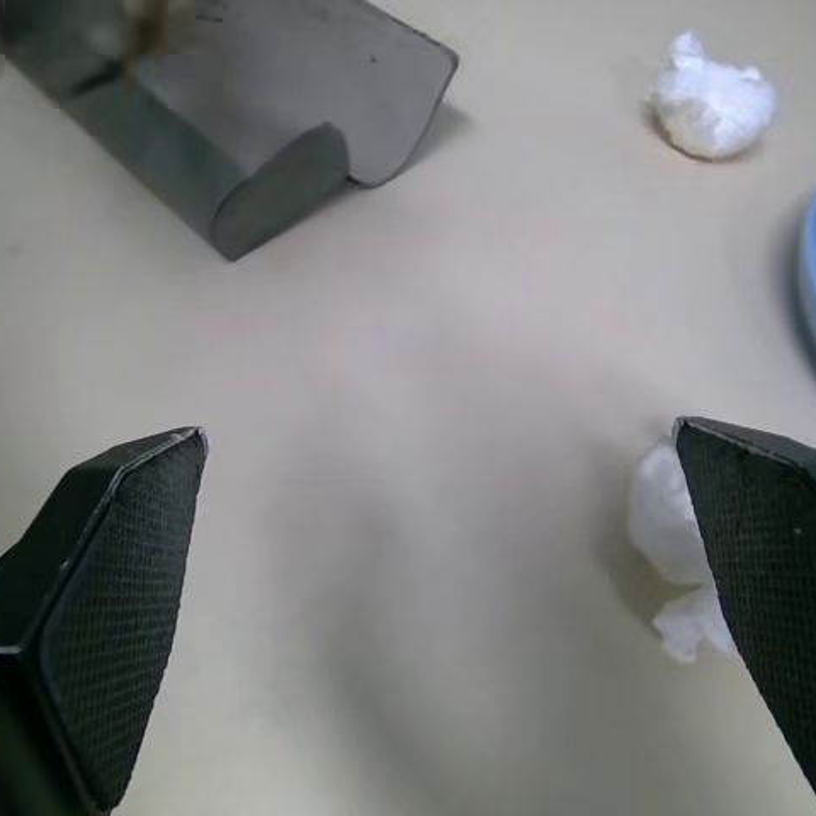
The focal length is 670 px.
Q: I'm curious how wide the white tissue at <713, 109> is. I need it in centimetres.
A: roughly 4.8 centimetres
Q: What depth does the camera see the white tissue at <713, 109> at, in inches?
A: roughly 10.4 inches
